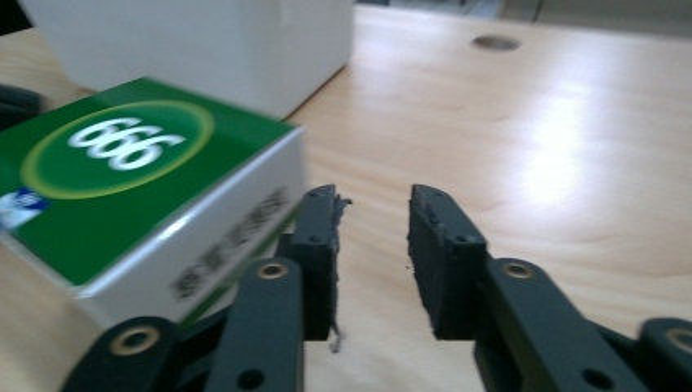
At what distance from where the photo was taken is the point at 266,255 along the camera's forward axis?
0.107 meters

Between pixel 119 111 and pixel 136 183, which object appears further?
pixel 119 111

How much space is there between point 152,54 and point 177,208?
0.660ft

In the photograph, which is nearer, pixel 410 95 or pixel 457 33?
pixel 410 95

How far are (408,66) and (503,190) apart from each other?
185 mm

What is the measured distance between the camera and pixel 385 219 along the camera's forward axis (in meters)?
0.189

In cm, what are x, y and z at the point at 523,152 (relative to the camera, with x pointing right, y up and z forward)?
(11.6, 2.8, 23.1)

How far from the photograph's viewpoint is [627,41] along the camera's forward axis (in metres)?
0.379

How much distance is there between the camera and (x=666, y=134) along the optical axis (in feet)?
0.802

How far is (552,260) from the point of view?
0.166 meters

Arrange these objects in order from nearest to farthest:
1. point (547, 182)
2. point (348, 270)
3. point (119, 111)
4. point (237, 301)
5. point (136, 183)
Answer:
1. point (237, 301)
2. point (136, 183)
3. point (119, 111)
4. point (348, 270)
5. point (547, 182)

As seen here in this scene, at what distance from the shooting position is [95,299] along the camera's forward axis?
74 mm

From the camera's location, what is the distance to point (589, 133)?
247mm

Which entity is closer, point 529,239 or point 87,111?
point 87,111

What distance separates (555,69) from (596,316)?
0.267m

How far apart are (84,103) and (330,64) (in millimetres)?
203

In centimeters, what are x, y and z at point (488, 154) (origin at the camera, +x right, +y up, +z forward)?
(9.4, 2.7, 23.1)

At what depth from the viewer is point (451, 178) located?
213 millimetres

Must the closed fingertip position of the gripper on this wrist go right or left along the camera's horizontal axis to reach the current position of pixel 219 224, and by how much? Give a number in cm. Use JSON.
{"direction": "left", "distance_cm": 4.4}

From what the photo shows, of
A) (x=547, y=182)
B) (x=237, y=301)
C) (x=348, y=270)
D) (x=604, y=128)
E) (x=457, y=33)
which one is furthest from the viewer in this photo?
(x=457, y=33)

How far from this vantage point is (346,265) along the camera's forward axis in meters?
0.167

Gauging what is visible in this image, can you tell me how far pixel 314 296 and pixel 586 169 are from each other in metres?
0.214

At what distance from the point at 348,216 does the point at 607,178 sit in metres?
0.158

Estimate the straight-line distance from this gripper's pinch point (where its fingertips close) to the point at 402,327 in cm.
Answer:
5.8

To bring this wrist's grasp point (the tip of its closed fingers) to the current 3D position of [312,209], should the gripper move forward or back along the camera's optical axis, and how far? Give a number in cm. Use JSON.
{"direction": "back", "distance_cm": 2.2}

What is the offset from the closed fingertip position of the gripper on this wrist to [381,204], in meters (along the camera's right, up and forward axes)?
(0.011, 0.001, 0.085)

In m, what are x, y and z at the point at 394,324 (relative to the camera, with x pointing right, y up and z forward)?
(0.020, -0.052, 0.145)
